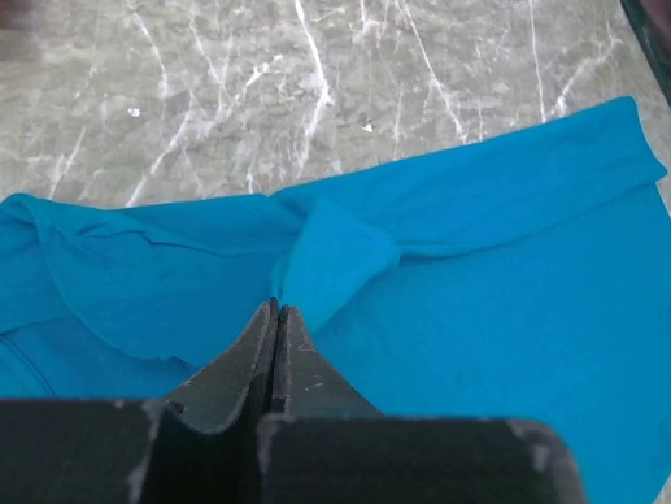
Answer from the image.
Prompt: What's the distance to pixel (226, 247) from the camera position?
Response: 33.2 cm

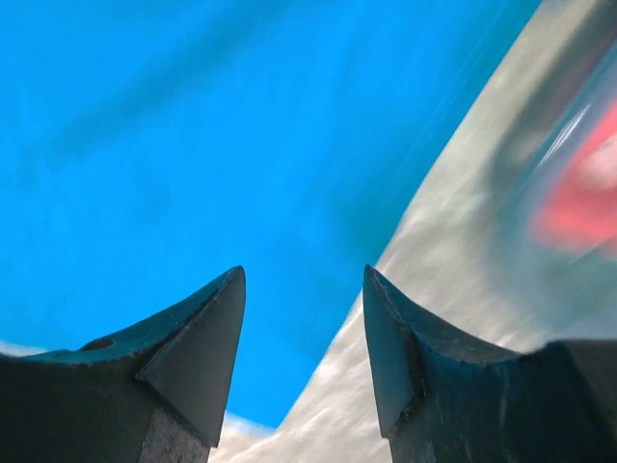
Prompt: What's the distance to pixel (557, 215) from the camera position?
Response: 27.8 cm

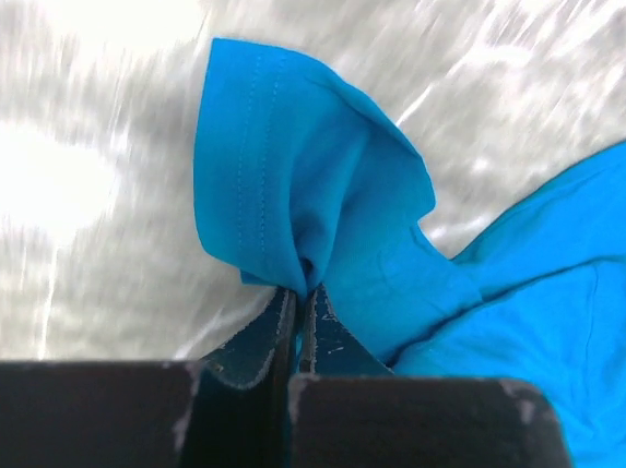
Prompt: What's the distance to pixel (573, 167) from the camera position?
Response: 19.7 cm

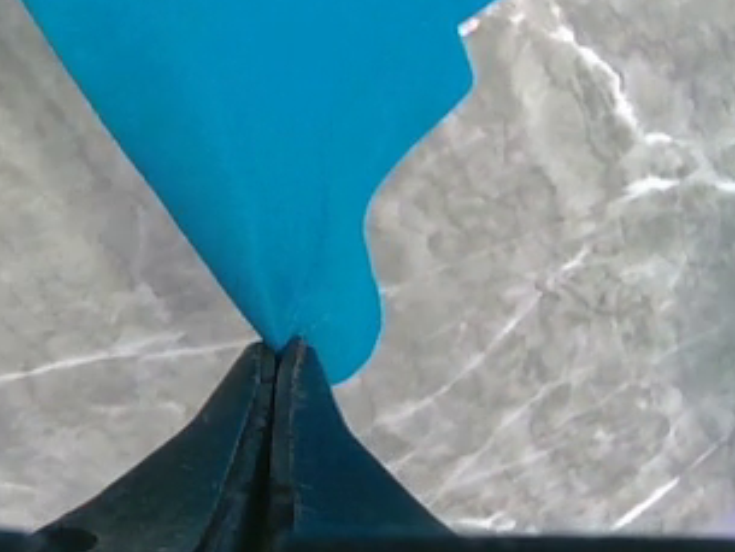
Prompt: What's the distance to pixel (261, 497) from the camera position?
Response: 9.2 cm

